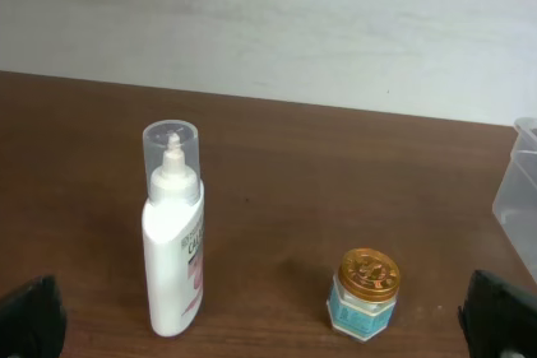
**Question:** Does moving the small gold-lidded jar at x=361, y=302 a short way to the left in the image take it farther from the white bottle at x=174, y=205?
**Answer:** no

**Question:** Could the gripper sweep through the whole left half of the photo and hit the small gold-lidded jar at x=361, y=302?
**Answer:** no

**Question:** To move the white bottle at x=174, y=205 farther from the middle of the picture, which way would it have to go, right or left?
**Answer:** left

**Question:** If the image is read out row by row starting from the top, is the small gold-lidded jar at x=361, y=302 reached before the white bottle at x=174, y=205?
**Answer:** no

